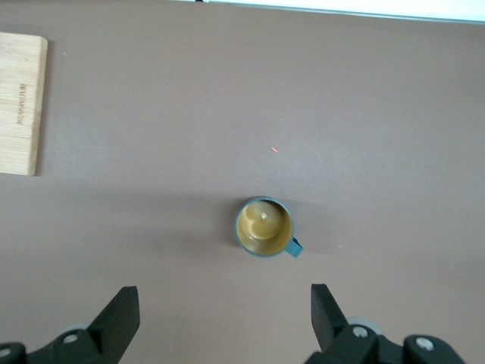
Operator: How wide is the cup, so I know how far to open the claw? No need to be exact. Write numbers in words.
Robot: Nine centimetres
